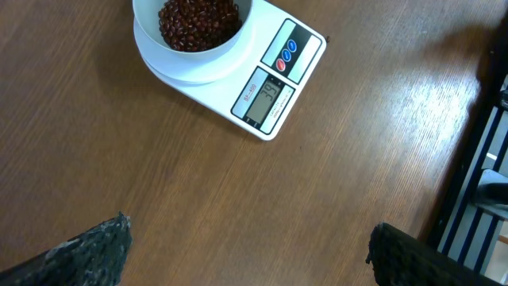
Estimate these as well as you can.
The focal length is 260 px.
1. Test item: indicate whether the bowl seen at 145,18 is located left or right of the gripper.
left
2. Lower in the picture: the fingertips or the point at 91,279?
the point at 91,279
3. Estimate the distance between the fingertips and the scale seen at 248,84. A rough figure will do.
241 millimetres
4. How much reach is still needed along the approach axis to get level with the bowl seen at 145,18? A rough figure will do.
226 millimetres
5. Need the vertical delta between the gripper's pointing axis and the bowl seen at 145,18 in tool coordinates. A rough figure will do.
up: 72 millimetres
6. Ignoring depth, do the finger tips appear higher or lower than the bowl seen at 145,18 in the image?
lower
